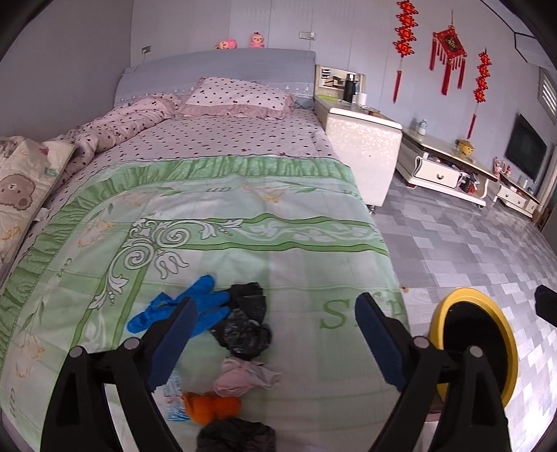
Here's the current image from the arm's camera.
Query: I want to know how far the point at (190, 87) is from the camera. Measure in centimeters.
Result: Approximately 153.1 centimeters.
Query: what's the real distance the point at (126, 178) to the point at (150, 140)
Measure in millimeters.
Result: Approximately 443 millimeters.
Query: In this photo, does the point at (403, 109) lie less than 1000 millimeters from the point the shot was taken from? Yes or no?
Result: No.
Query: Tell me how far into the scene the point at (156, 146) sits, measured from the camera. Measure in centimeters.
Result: Approximately 87.5 centimeters.
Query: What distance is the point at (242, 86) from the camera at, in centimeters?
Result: Approximately 141.7 centimeters.
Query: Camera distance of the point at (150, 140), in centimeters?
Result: Approximately 93.6 centimeters.
